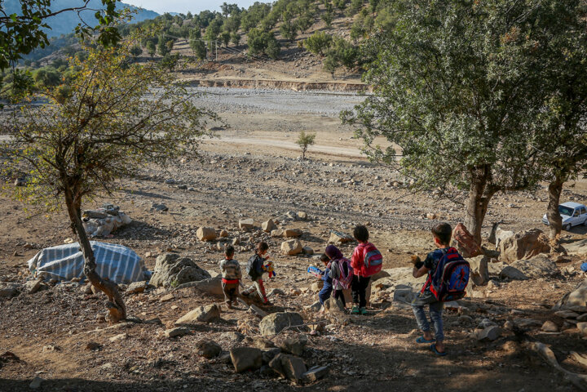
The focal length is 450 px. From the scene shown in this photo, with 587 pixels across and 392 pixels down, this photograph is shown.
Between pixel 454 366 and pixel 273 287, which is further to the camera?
pixel 273 287

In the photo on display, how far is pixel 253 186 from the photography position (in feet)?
77.3

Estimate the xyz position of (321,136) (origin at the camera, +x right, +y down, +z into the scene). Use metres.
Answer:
(2.40, -5.04, 38.62)

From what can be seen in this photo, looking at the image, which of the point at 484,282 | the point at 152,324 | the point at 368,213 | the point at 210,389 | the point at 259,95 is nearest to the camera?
the point at 210,389

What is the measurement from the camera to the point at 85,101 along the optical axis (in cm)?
742

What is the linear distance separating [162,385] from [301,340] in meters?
1.76

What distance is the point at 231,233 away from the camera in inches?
625

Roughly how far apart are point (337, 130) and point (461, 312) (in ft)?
115

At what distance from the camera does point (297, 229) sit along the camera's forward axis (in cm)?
1639

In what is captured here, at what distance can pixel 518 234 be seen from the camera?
12547mm

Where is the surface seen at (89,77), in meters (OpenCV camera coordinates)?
(-3.40, -1.98, 7.55)

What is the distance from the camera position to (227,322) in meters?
7.35

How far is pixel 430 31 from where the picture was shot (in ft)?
36.4

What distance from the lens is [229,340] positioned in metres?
6.33

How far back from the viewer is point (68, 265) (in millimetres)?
10914

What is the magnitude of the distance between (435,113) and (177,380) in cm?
880

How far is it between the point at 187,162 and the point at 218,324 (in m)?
21.4

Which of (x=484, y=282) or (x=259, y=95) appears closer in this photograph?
(x=484, y=282)

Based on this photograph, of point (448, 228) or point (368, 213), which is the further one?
point (368, 213)

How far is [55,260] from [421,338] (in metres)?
9.27

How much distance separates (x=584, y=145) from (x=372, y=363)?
1020cm

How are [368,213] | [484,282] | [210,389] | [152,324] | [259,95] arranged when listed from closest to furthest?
[210,389] < [152,324] < [484,282] < [368,213] < [259,95]

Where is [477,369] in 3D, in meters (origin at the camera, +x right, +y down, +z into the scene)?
(2.08, 1.96, 5.14)
